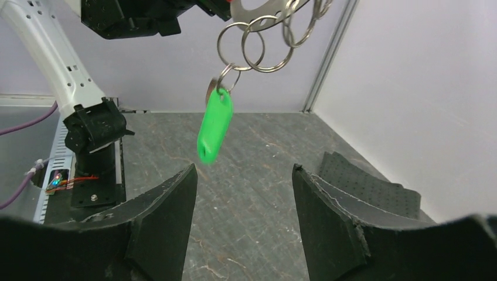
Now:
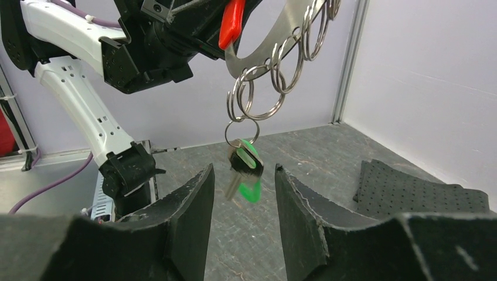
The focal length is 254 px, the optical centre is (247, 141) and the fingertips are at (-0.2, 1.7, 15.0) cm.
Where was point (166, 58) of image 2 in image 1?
[156, 6]
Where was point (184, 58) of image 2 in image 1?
[175, 11]
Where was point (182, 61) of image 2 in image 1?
[172, 13]
